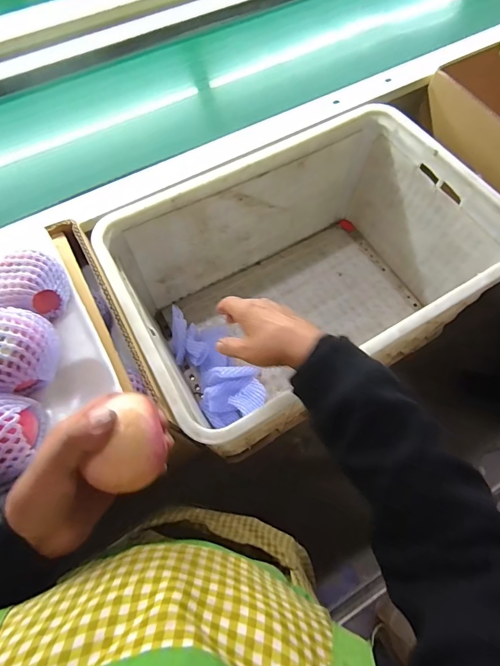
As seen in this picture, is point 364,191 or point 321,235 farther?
point 321,235

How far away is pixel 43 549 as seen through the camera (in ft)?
0.834

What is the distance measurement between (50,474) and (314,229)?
708mm

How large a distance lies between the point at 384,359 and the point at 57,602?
0.553 metres

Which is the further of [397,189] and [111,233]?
[397,189]

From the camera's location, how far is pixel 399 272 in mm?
769

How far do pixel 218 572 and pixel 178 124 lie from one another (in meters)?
1.375

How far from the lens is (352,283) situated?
0.781 metres

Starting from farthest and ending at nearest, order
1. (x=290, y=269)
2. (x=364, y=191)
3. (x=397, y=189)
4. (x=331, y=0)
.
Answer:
1. (x=331, y=0)
2. (x=290, y=269)
3. (x=364, y=191)
4. (x=397, y=189)

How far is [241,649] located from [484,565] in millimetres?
163

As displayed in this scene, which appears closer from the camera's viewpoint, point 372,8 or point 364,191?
point 364,191

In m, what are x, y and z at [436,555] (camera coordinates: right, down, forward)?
(0.126, 0.147, 0.265)

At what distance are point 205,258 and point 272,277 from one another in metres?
0.166

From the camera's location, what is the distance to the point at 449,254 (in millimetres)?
629

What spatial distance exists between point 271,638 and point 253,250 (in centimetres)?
63.3

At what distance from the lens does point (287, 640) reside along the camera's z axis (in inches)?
8.06

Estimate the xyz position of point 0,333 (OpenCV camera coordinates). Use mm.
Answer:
(-222, -2, 330)

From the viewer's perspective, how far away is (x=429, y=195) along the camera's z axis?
1.977ft

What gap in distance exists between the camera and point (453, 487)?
0.277 m

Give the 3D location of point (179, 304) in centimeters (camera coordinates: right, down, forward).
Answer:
(-14.5, -6.4, 76.0)

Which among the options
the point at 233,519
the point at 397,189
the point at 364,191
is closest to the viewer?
the point at 233,519

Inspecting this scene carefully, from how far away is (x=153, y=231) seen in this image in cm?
56.4

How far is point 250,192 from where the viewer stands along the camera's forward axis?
0.595 metres
